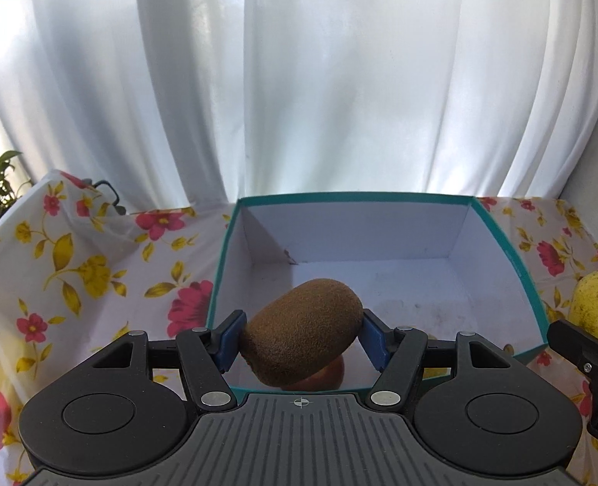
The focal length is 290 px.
- the teal box at 507,257–the surface at 384,233 distance (cm): 15.3
- measured depth of the teal box at 507,257 (cm): 24.4
- the floral tablecloth at 88,269 vs the brown kiwi at 301,330 nearer: brown kiwi
- est. distance the brown kiwi at 301,330 to the surface at 423,115 (cm): 40.0
- distance the surface at 502,331 to the floral tablecloth at 88,269 (cm): 52.5
- viewer distance to the surface at 384,233 (cm): 34.3
- the surface at 469,204 z-depth (cm): 30.8
- lens-to-surface at 168,75 distance (cm): 29.8
